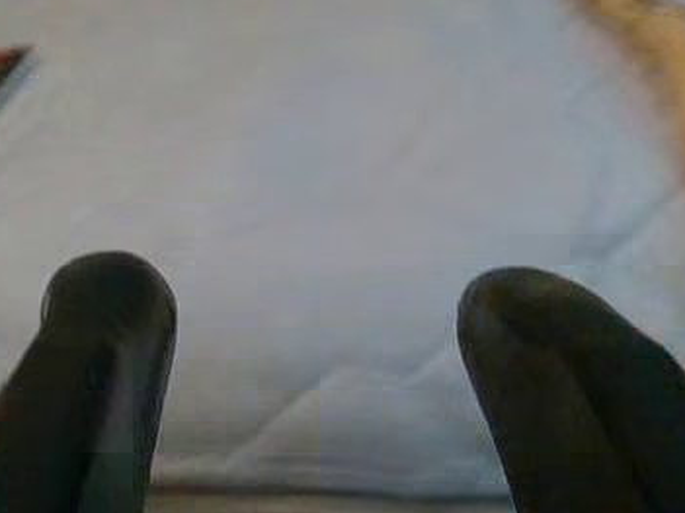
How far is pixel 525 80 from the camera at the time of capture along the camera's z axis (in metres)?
0.507

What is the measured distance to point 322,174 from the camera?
0.454 meters

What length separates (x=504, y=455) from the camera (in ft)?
0.327

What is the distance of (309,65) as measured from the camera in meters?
0.568

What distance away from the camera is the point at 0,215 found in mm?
462

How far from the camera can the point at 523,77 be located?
1.671 ft

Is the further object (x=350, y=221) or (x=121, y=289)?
(x=350, y=221)

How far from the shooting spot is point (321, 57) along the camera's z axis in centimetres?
57.8

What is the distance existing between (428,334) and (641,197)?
12.8 cm

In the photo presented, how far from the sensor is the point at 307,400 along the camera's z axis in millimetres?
368

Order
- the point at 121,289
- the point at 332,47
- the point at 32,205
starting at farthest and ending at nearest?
the point at 332,47 → the point at 32,205 → the point at 121,289

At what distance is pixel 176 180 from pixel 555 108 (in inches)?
8.90

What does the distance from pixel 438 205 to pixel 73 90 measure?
1.057ft

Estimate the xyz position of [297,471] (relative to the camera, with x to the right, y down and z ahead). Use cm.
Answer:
(-2.1, 9.9, 36.8)

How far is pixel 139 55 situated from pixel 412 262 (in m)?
0.351

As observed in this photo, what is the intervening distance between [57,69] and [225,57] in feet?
0.483

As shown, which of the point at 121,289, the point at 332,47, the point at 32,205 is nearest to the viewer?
the point at 121,289

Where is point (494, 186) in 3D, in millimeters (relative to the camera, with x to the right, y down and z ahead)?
(78, -37, 426)

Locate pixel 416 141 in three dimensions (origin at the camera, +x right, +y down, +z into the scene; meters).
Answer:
(0.042, -0.067, 0.469)

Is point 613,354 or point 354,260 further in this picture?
point 354,260

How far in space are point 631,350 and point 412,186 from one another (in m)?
0.357

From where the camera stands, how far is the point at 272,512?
1.228ft
